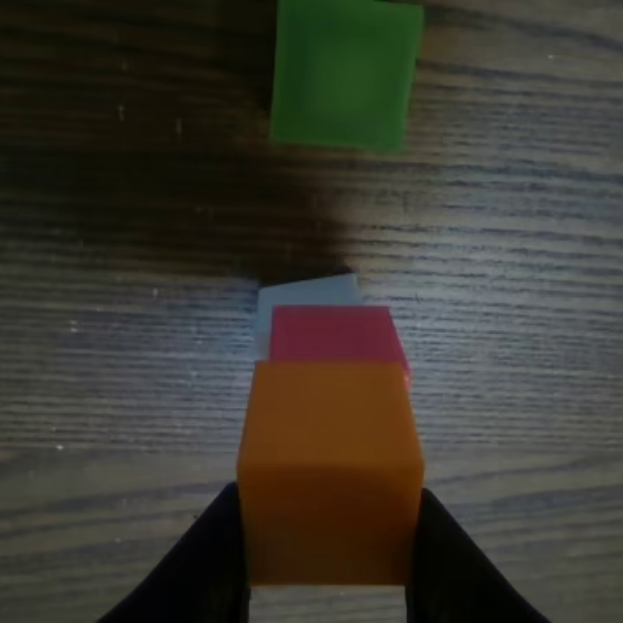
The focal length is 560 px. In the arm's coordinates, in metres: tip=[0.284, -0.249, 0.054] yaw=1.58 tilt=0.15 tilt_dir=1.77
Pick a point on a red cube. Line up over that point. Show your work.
Red cube: pixel (336, 334)
Going straight down, the gripper lands at: (321, 520)
Error right in the image ~ 0.006 m
Error up in the image ~ 0.021 m
Image right, in the arm's axes = (cos(yaw), sin(yaw)) = (cos(1.58), sin(1.58)) = (-0.009, 1.000)
Image up, in the arm's axes = (-sin(yaw), cos(yaw)) = (-1.000, -0.009)
Move = error right * image right + error up * image up = 0.006 * (-0.009, 1.000) + 0.021 * (-1.000, -0.009) = (-0.021, 0.006) m
New position = tip + move = (0.284, -0.249) + (-0.021, 0.006) = (0.263, -0.243) m
Distance to move = sqrt((-0.021)**2 + 0.006**2) = 0.022 m
Lined up already (within 0.02 m)? 0.022 >= 0.02, so no
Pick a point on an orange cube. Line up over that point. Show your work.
Orange cube: pixel (329, 457)
Going straight down, the gripper lands at: (321, 520)
Error right in the image ~ 0.001 m
Error up in the image ~ 0.020 m
Image right, in the arm's axes = (cos(yaw), sin(yaw)) = (cos(1.58), sin(1.58)) = (-0.009, 1.000)
Image up, in the arm's axes = (-sin(yaw), cos(yaw)) = (-1.000, -0.009)
Move = error right * image right + error up * image up = 0.001 * (-0.009, 1.000) + 0.020 * (-1.000, -0.009) = (-0.020, 0.001) m
New position = tip + move = (0.284, -0.249) + (-0.020, 0.001) = (0.264, -0.248) m
Distance to move = sqrt((-0.020)**2 + 0.001**2) = 0.02002 m
Lined up already (within 0.02 m)? 0.02002 >= 0.02, so no
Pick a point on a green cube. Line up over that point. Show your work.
Green cube: pixel (345, 71)
Going straight down, the gripper lands at: (321, 520)
Error right in the image ~ 0.009 m
Error up in the image ~ 0.070 m
Image right, in the arm's axes = (cos(yaw), sin(yaw)) = (cos(1.58), sin(1.58)) = (-0.009, 1.000)
Image up, in the arm's axes = (-sin(yaw), cos(yaw)) = (-1.000, -0.009)
Move = error right * image right + error up * image up = 0.009 * (-0.009, 1.000) + 0.070 * (-1.000, -0.009) = (-0.070, 0.008) m
New position = tip + move = (0.284, -0.249) + (-0.070, 0.008) = (0.214, -0.241) m
Distance to move = sqrt((-0.070)**2 + 0.008**2) = 0.070 m
Lined up already (within 0.02 m)? 0.070 >= 0.02, so no
